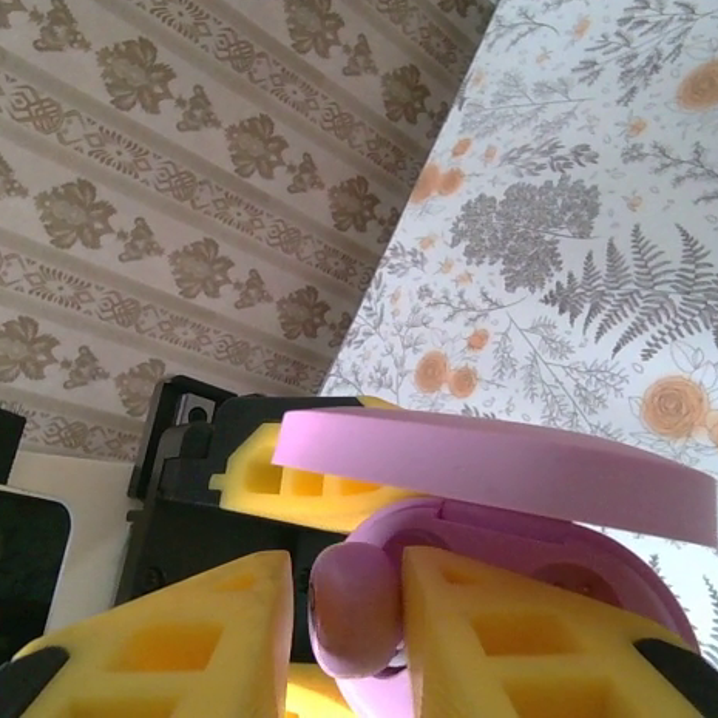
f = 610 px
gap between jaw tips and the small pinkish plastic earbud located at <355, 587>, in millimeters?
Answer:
About 13 mm.
